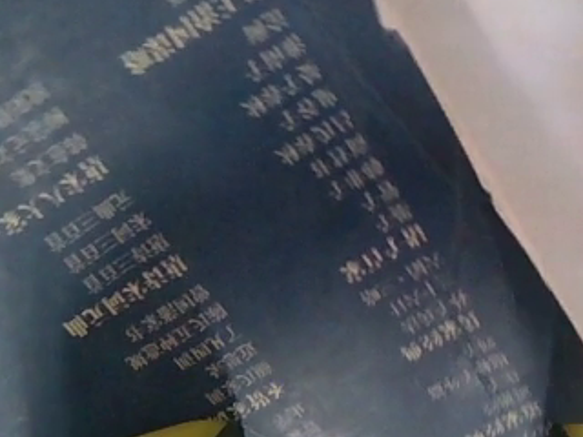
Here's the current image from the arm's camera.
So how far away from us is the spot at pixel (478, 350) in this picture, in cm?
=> 9.9 cm
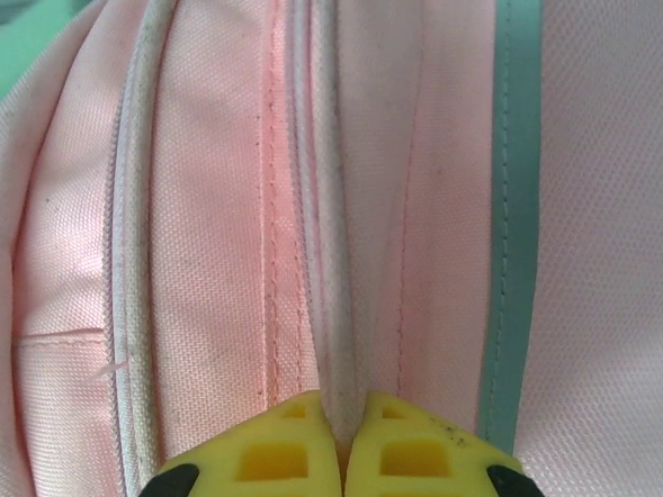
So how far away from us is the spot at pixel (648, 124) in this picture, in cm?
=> 10.1 cm
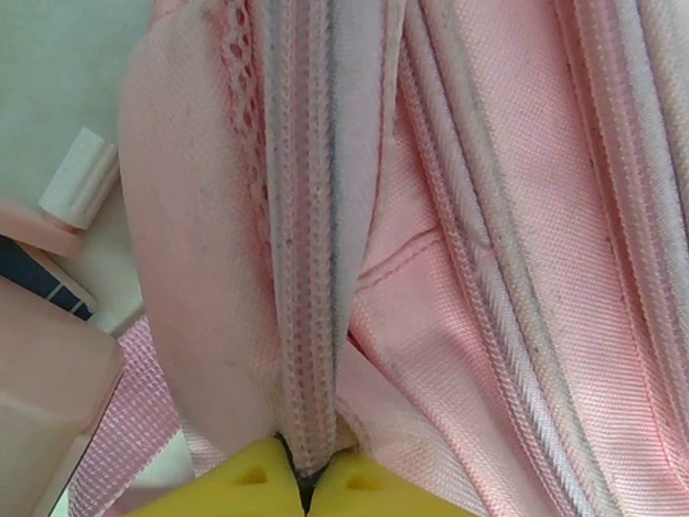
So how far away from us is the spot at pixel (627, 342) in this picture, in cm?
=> 13.5 cm
